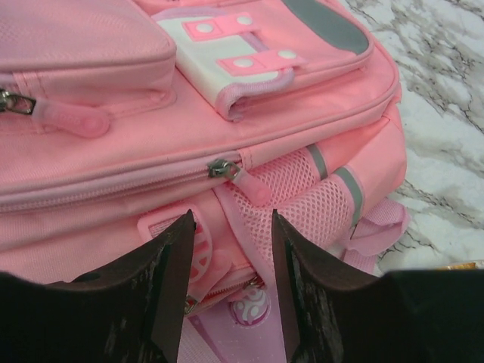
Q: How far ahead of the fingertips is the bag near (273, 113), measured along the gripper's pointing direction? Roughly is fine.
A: 7 cm along the approach axis.
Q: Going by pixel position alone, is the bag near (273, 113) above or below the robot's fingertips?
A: The bag near (273, 113) appears above the robot's fingertips in the photo.
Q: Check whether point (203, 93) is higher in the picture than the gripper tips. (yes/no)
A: Yes.
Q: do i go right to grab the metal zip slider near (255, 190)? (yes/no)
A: yes
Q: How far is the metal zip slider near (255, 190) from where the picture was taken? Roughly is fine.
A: 17 cm or so.
